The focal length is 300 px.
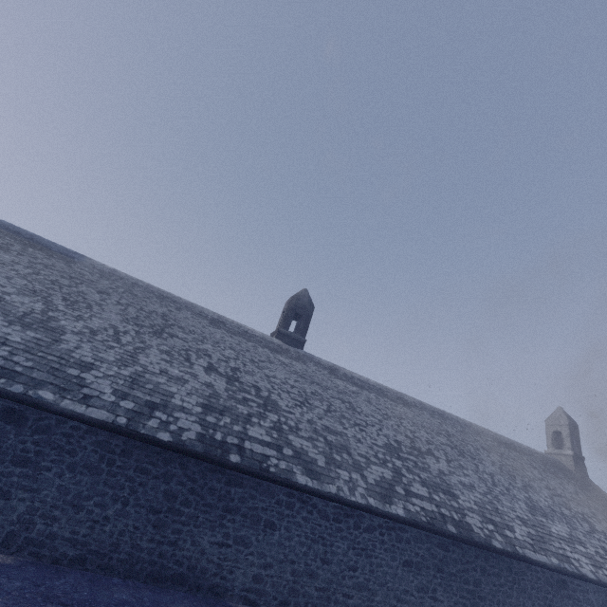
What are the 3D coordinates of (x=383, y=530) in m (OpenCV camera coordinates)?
(2.52, 7.13, 9.53)

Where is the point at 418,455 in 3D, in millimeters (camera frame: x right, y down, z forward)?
(5164, 6822, 13602)

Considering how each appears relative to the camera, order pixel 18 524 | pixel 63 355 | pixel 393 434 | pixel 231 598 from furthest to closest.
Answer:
pixel 393 434 → pixel 63 355 → pixel 231 598 → pixel 18 524

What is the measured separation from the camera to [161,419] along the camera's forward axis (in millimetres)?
8609

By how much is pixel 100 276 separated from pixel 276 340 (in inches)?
361

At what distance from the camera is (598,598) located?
11.7 metres

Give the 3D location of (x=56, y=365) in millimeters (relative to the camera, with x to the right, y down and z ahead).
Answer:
(-6932, 1743, 8516)

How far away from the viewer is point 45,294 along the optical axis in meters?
11.0

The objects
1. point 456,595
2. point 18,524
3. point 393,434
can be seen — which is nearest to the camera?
point 18,524

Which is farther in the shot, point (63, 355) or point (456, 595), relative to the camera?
point (456, 595)

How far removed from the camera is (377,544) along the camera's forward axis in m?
9.31

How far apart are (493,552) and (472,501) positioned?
1956 millimetres

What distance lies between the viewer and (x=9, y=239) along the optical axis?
1311cm

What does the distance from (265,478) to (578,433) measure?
26503 mm

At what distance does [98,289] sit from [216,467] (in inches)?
371

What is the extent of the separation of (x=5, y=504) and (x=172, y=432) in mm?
3506

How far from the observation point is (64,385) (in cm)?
809

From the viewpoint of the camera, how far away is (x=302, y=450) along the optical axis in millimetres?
10219

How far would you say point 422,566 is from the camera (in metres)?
9.59

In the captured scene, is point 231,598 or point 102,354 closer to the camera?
point 231,598

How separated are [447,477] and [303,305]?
11.2 metres

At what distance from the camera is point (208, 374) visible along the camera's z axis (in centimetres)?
1150
